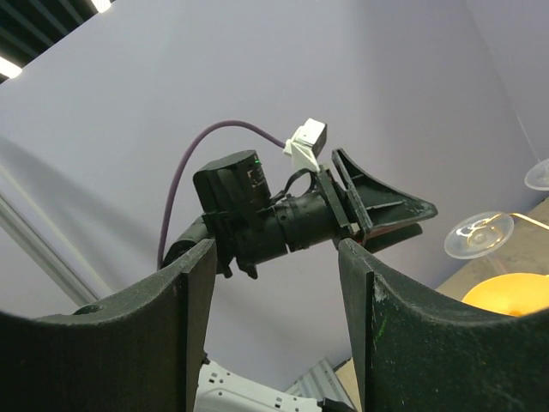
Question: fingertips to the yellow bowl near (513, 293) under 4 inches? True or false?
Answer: false

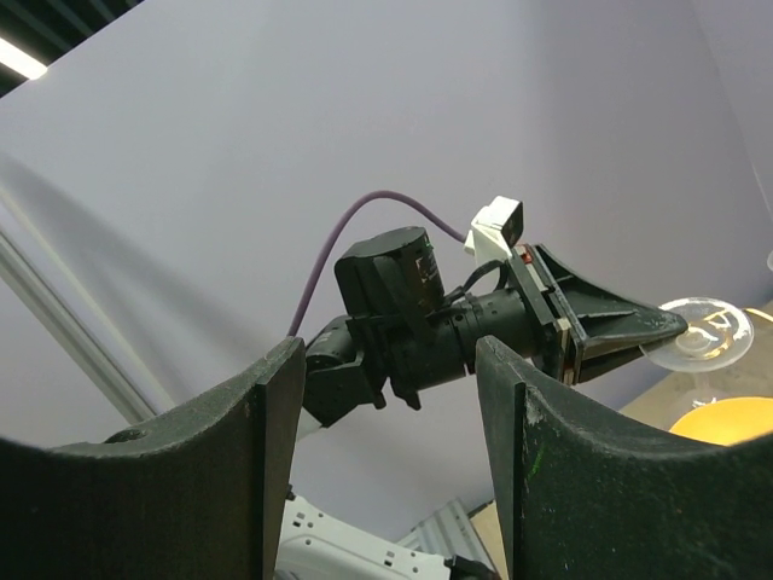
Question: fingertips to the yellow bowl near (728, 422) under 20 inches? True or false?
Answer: true

